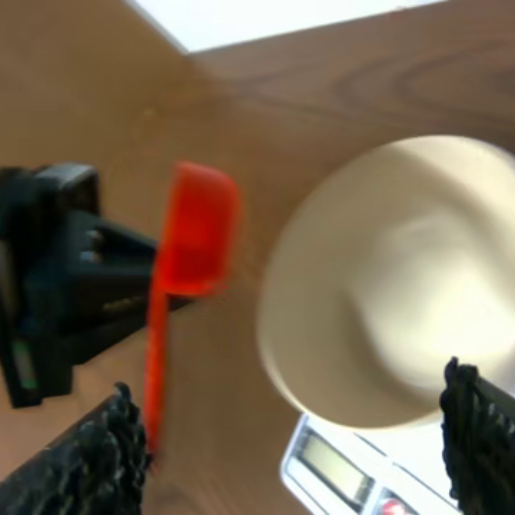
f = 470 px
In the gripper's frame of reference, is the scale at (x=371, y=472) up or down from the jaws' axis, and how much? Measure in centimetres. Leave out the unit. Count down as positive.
16.8
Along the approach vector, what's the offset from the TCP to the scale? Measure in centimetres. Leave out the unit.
13.2
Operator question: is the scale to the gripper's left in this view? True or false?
False.
